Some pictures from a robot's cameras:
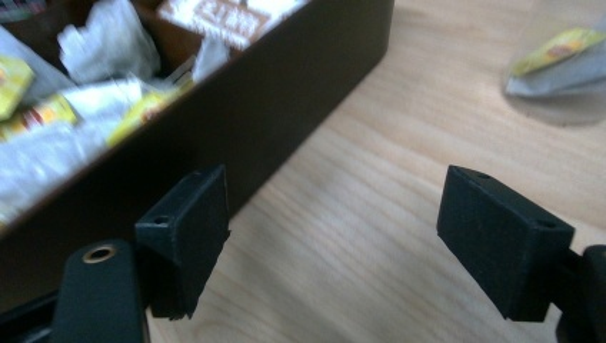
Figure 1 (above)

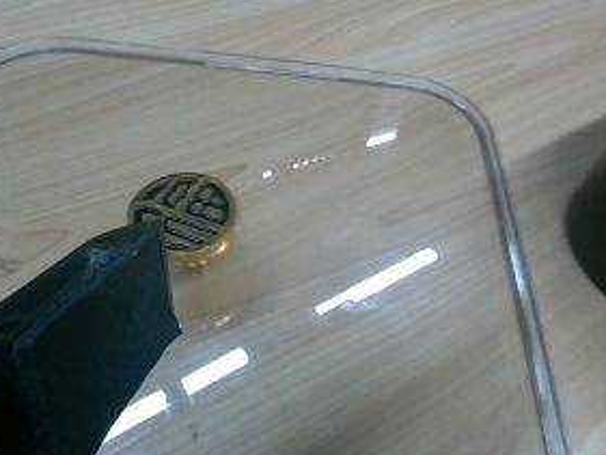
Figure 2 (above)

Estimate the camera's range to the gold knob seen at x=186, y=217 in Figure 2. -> 0.149 m
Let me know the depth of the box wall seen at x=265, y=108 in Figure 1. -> 0.112 m
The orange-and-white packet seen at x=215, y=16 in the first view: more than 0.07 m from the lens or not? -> yes
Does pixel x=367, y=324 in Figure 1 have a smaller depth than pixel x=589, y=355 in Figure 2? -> yes
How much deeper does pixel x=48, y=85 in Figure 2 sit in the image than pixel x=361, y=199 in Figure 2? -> 0.035 m
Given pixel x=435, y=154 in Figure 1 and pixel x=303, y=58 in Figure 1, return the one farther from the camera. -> pixel x=435, y=154 in Figure 1
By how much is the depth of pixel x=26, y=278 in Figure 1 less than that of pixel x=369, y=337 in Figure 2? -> 0.095 m
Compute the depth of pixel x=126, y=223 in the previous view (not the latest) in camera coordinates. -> 0.083 m
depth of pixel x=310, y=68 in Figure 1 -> 0.124 m
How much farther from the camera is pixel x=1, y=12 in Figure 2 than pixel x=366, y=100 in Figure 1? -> 0.104 m
